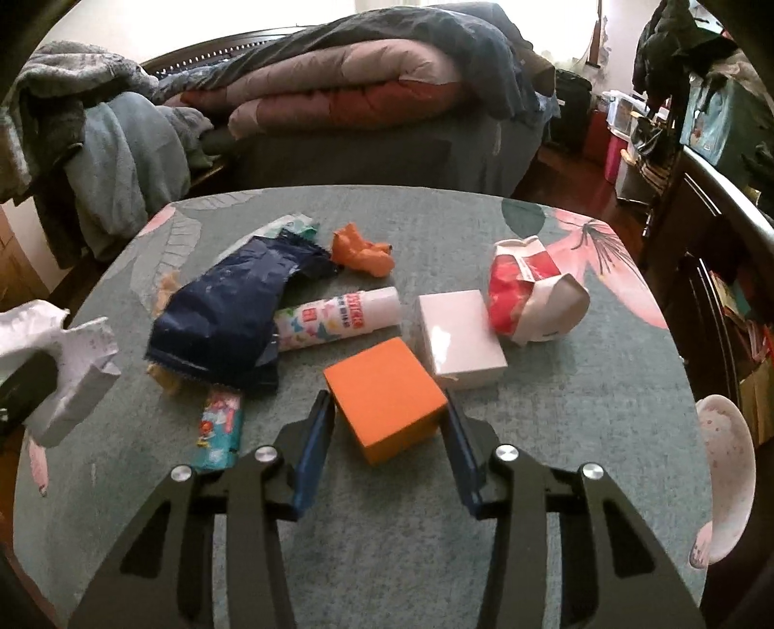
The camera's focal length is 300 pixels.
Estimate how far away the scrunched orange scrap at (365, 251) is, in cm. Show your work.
Physical size ≈ 4.2 cm
Edges: (332, 239), (394, 261)
Size in pixels = sqrt((394 - 332)^2 + (261 - 239)^2) = 66 px
Distance from the camera = focal length * physical size / size in pixels = 300 * 4.2 / 66 = 19.1 cm
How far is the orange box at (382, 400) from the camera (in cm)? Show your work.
Physical size ≈ 3.5 cm
Edges: (345, 420), (430, 375)
Size in pixels = sqrt((430 - 345)^2 + (420 - 375)^2) = 96 px
Distance from the camera = focal length * physical size / size in pixels = 300 * 3.5 / 96 = 10.9 cm
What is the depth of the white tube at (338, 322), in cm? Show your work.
Physical size ≈ 2.2 cm
Edges: (333, 297), (342, 339)
Size in pixels = sqrt((342 - 333)^2 + (339 - 297)^2) = 43 px
Distance from the camera = focal length * physical size / size in pixels = 300 * 2.2 / 43 = 15.3 cm
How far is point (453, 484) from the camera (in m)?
0.114
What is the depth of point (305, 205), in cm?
26.4
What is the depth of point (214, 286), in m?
0.132
